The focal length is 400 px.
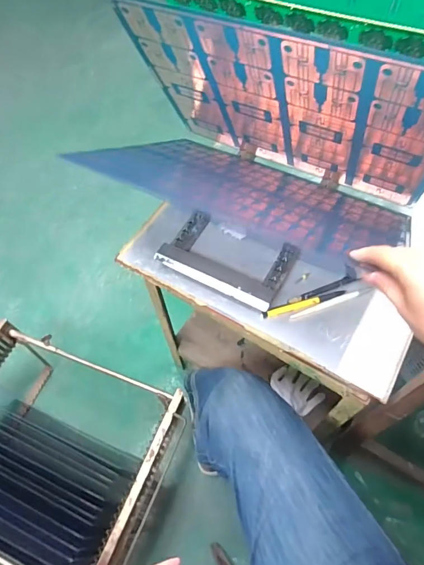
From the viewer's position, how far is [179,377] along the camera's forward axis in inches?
41.97

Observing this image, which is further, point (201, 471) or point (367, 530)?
point (201, 471)

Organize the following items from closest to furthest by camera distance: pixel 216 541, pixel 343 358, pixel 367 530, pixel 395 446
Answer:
pixel 367 530 < pixel 343 358 < pixel 216 541 < pixel 395 446

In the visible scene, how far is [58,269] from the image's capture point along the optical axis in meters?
1.261

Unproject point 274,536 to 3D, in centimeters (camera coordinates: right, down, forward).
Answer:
(7.8, 31.4, 49.4)

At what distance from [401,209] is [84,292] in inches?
35.49

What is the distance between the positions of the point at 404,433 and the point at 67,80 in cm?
189.1

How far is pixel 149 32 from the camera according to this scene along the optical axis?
0.521 metres

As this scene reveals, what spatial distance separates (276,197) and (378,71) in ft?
0.649

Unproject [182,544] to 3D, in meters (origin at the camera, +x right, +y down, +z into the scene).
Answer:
(-0.065, 0.580, 0.887)

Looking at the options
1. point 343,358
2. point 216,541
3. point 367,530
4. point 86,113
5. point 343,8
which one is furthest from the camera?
point 86,113

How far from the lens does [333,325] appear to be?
1.957 feet

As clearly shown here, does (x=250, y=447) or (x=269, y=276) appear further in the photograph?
(x=269, y=276)

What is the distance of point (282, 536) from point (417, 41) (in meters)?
0.626

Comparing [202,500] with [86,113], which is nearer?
[202,500]

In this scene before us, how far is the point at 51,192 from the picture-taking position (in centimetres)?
142.8

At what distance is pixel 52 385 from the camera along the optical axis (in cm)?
106.8

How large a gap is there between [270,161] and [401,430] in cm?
71.3

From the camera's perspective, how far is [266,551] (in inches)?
19.61

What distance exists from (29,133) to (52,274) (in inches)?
27.58

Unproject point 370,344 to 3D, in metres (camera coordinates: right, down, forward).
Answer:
(0.229, 0.091, 0.581)

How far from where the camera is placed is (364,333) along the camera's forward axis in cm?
59.0

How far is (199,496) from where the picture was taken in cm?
91.5
